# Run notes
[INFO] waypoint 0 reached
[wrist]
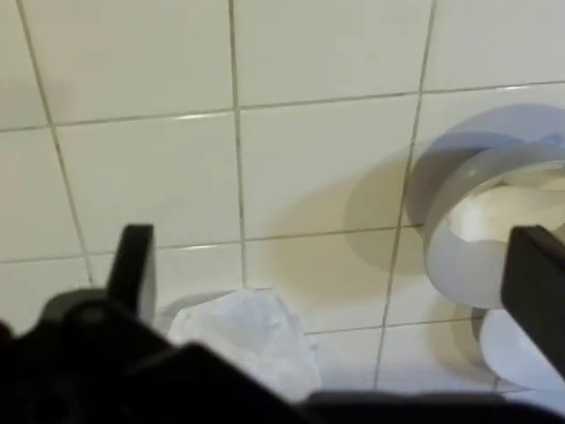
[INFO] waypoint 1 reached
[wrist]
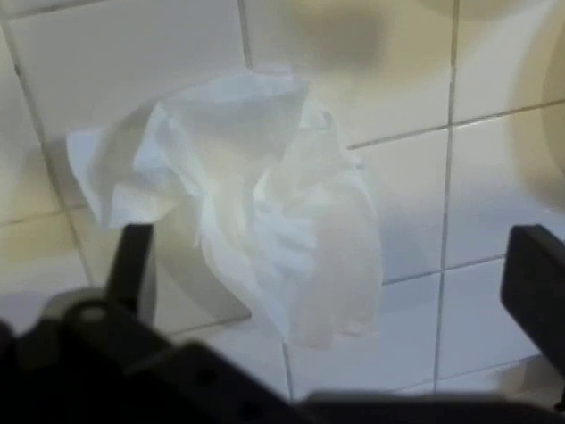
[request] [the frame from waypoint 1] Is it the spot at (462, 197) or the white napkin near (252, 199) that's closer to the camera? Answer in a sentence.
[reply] The closer one is the white napkin near (252, 199).
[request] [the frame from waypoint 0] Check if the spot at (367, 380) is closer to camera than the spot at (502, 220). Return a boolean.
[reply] False
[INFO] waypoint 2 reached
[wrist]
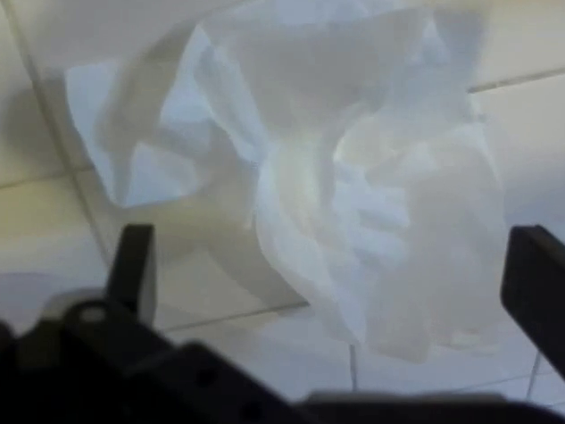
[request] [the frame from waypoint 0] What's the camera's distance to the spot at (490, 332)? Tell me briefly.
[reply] Approximately 53.8 centimetres.
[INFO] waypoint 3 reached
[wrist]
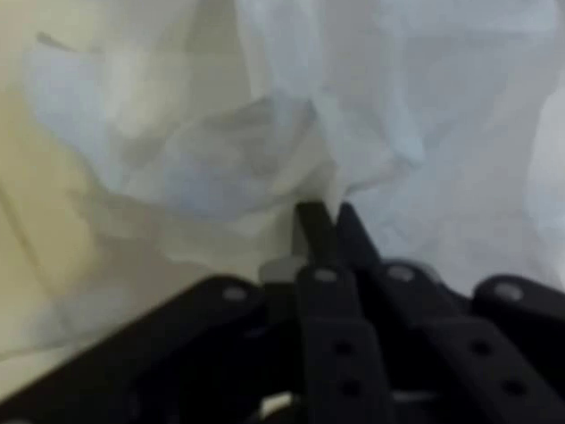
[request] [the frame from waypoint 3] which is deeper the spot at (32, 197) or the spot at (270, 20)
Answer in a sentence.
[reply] The spot at (32, 197) sits farther back.
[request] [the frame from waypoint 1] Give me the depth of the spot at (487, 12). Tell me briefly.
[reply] About 34.9 centimetres from the camera.
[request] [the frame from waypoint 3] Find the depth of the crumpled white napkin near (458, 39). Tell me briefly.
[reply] 16.5 centimetres.
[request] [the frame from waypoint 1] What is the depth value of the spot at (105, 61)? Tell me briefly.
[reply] About 30.9 centimetres from the camera.
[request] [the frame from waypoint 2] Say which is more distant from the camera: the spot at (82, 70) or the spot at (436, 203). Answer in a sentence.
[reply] The spot at (436, 203) is further.
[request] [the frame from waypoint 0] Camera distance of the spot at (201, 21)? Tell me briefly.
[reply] Somewhere near 34.8 centimetres.
